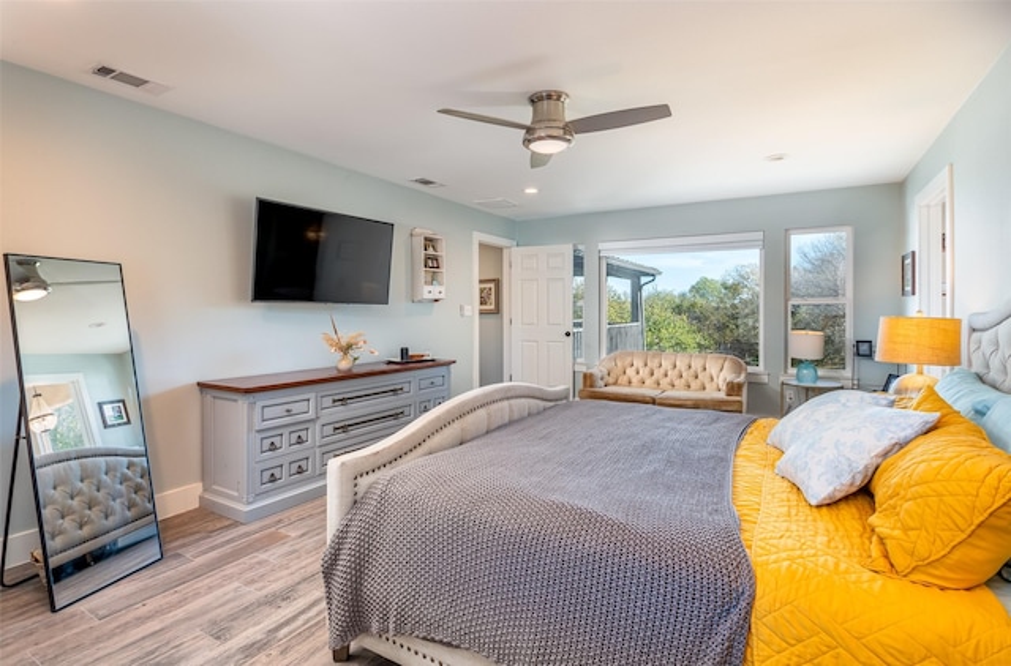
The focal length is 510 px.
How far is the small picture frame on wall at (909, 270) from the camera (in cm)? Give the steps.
Edges: (908, 251), (908, 296)
Physical size ~ 38.6 cm
Apparent size = 296 - 251 = 45 px
Distance from the camera = focal length * physical size / apparent size = 510 * 38.6 / 45 = 437.5 cm
